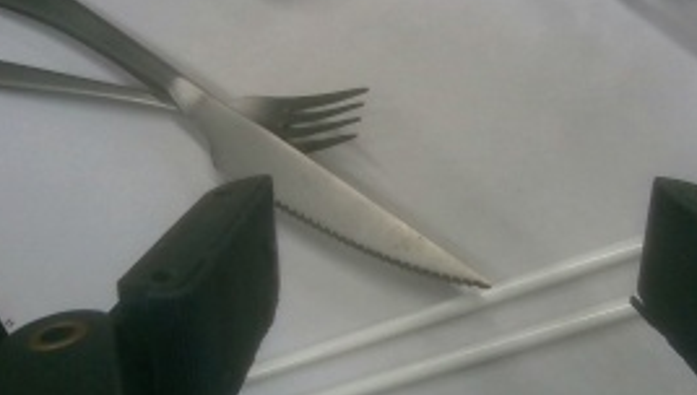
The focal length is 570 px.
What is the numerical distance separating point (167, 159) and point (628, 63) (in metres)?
0.169

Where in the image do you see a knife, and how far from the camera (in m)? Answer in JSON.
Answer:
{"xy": [300, 183], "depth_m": 0.187}

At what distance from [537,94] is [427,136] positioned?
42 millimetres

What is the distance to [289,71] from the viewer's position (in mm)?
213

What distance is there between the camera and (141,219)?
0.663ft

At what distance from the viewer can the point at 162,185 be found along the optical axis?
20.5 cm

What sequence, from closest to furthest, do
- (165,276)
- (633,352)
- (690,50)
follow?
(165,276), (633,352), (690,50)

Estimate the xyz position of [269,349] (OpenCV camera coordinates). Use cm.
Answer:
(-2.4, 4.7, 18.2)

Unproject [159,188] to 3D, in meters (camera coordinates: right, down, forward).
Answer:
(-0.065, -0.003, 0.205)

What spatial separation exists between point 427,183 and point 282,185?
0.048m

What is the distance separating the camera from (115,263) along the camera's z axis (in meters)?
0.199

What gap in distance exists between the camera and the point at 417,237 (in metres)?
0.180

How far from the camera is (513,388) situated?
0.545 ft

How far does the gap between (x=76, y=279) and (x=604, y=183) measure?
0.179 m

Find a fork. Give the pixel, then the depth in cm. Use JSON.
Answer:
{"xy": [115, 92], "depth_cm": 21.6}

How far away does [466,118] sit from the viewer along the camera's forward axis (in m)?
0.196

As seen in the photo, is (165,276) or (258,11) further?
(258,11)

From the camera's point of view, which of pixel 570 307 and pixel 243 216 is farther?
pixel 570 307

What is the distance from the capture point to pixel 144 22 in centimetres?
23.0
